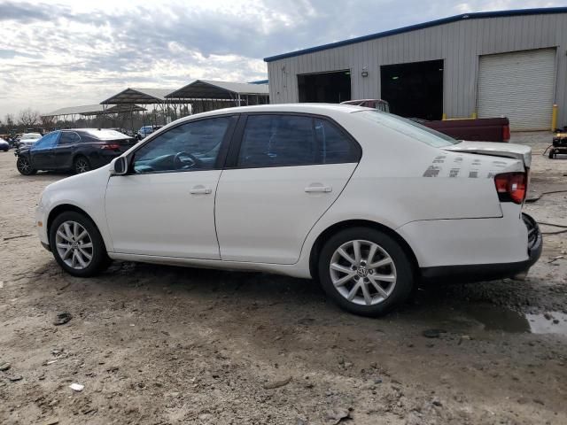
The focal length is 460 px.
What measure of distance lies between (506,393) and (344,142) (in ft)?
6.47

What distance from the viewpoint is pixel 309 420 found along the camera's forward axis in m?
2.45

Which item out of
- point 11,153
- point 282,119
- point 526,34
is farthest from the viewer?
point 11,153

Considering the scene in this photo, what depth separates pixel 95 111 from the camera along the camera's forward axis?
2345 inches

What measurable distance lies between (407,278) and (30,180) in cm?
1446

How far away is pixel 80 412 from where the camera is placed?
2.63 metres

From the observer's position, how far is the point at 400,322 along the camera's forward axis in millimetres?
3498

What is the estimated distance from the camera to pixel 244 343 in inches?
131

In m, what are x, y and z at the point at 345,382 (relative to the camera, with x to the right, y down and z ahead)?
(0.37, 1.02, 2.78)

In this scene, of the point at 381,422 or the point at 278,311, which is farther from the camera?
the point at 278,311

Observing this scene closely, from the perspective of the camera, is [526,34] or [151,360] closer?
[151,360]

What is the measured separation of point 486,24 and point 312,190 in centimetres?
2099

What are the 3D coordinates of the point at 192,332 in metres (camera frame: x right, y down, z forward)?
(-0.69, 0.92, 3.54)

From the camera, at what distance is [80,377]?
298 centimetres

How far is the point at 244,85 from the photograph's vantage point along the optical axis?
4025cm

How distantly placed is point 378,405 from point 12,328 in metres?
3.00

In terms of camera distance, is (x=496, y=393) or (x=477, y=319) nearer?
(x=496, y=393)

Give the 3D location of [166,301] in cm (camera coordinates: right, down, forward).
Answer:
(-106, 80, 417)

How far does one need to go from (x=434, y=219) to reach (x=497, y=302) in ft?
3.76

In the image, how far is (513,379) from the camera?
106 inches

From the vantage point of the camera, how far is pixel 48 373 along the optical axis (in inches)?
121

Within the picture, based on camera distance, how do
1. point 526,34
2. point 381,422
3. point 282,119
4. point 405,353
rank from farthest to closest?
point 526,34
point 282,119
point 405,353
point 381,422

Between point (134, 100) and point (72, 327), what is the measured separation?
42.3 meters
